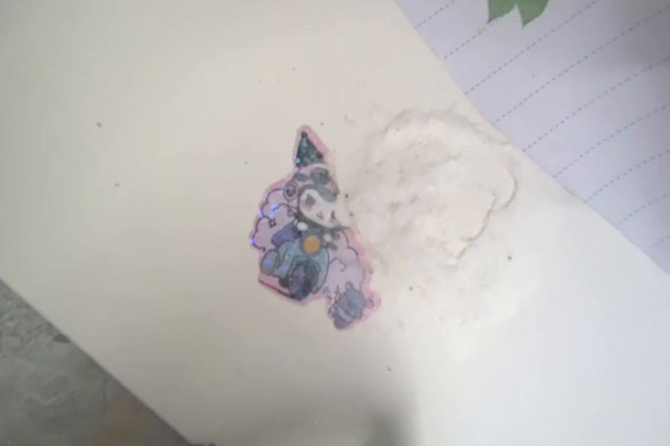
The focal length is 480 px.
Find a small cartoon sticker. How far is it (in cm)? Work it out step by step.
Location: (312, 259)
Edges: (259, 252), (346, 220)
Size in the image = √((346 − 259)² + (252 − 220)²) = 93 px
Actual size ≈ 2.0 cm
Distance from the camera = focal length × actual size ÷ size in the image = 480 × 2.0 ÷ 93 = 10.3 cm
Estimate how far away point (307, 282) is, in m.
0.103
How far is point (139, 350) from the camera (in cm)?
9.5
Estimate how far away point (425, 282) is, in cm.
11.0
